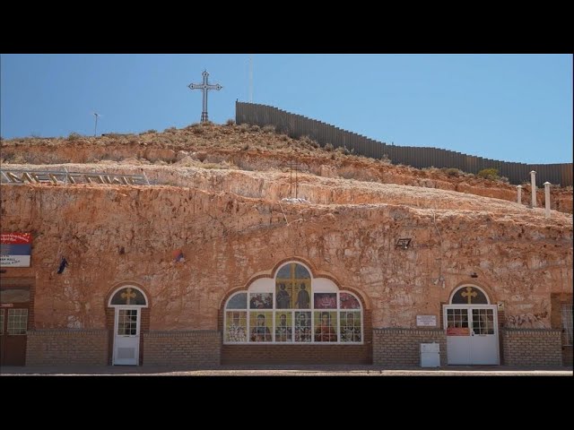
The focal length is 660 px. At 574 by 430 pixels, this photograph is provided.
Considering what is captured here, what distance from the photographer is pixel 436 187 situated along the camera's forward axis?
1304 inches

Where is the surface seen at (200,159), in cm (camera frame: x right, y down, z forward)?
(-448, -290, 3403)

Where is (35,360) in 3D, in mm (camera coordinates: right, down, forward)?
(-7503, 4347, 19625)

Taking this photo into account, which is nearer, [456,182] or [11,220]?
[11,220]

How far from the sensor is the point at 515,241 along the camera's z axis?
1984cm

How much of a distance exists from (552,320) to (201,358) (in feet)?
34.4

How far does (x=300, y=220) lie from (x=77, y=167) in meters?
12.9

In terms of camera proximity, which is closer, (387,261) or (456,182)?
(387,261)

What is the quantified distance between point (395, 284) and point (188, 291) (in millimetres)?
6225

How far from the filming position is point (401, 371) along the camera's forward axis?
17.9 m

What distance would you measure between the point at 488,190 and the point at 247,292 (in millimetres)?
18007

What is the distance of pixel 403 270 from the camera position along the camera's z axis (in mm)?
19750

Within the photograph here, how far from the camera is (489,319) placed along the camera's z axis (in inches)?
777

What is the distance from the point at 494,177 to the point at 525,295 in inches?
659

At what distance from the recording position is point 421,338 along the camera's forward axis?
63.5 ft

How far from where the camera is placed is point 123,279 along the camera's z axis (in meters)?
20.0

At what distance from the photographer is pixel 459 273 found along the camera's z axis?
1973cm

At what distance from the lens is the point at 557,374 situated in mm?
16703

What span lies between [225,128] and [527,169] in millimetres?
18551

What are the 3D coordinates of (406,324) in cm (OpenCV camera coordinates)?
(355, 326, 1952)
